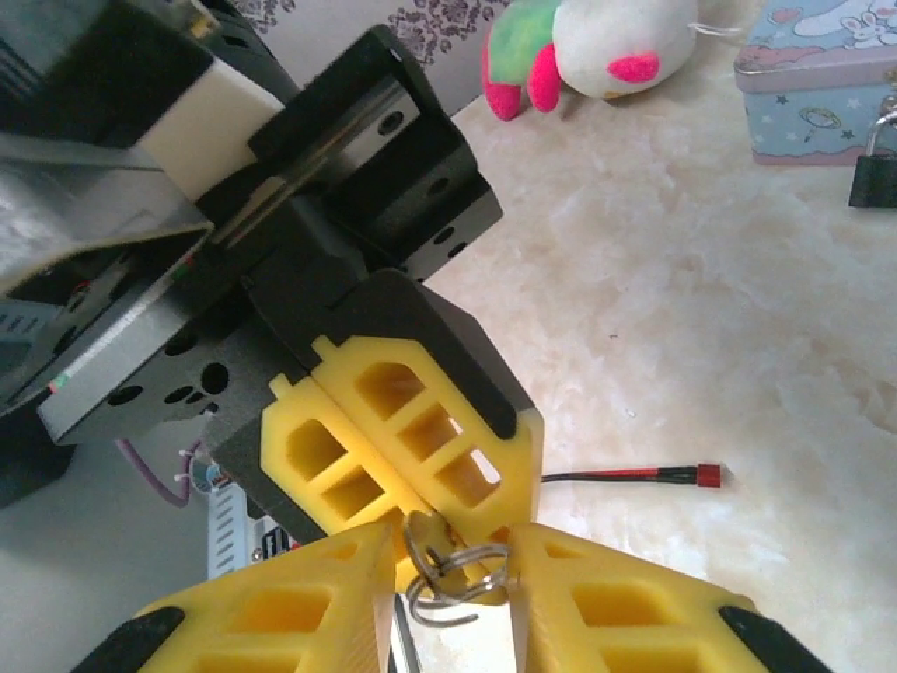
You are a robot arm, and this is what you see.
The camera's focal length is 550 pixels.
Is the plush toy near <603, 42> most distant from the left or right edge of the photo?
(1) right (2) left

(2) left

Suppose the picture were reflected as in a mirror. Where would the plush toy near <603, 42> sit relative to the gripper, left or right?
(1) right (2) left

(2) left

